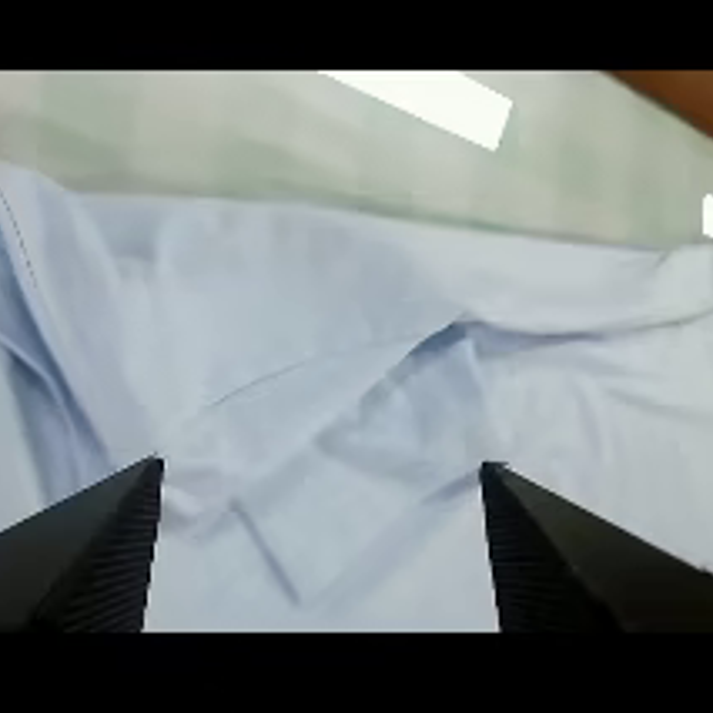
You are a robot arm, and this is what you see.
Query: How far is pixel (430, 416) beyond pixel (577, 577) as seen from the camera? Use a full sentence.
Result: The extra depth of pixel (430, 416) over pixel (577, 577) is 342 mm.
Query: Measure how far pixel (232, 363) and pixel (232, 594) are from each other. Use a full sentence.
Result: The direct distance between pixel (232, 363) and pixel (232, 594) works out to 102 mm.
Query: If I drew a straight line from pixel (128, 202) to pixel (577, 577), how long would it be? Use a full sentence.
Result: distance from pixel (128, 202) to pixel (577, 577) is roughly 282 mm
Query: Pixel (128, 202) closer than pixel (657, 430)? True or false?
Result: True.
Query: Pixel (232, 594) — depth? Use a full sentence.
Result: Pixel (232, 594) lies at roughly 352 mm from the camera.
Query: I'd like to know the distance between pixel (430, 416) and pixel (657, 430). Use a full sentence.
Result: Pixel (430, 416) and pixel (657, 430) sit about 209 mm from each other.
